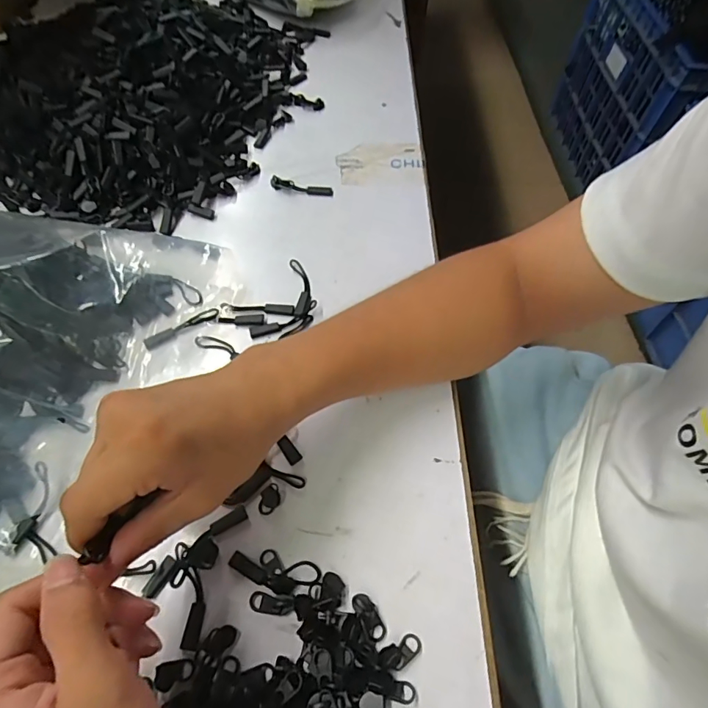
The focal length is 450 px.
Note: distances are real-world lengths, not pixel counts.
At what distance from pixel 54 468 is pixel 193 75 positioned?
0.395 meters

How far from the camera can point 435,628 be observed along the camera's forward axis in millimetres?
263

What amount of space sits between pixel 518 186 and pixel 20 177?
67.60 inches

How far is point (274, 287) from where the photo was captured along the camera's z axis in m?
0.385

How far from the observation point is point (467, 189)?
5.956 feet

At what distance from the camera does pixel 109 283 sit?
1.058 feet

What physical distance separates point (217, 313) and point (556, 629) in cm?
35.5

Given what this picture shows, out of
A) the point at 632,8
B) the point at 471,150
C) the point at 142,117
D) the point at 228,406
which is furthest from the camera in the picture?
the point at 471,150

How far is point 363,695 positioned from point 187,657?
0.333 ft

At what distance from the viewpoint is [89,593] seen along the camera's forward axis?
17.7 cm

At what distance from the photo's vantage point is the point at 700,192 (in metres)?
0.216

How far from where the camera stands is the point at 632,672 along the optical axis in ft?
0.935

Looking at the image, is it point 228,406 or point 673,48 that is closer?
point 228,406

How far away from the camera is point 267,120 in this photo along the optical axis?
0.483m

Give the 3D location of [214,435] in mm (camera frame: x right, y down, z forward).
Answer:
(-64, 37, 207)

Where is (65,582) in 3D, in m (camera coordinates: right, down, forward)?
(-0.112, 0.089, 0.177)

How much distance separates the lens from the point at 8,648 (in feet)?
0.560

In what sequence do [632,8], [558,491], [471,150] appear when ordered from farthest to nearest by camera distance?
[471,150], [632,8], [558,491]

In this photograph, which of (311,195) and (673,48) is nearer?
(311,195)

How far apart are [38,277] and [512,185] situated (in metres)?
1.795

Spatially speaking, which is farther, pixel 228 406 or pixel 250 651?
pixel 250 651

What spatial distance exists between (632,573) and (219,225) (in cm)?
41.6

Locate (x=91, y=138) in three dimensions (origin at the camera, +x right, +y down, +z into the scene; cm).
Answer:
(-24.5, -20.1, 42.3)
